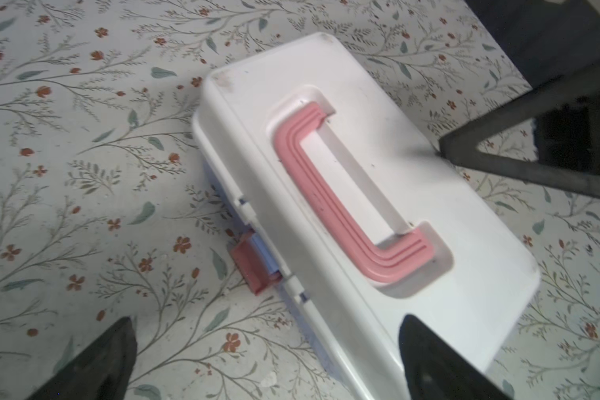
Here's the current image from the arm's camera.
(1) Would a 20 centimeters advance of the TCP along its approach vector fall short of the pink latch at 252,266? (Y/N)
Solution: N.
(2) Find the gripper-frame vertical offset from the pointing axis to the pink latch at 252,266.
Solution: Down: 8.7 centimeters.
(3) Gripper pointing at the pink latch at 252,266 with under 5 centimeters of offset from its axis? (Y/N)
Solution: N.
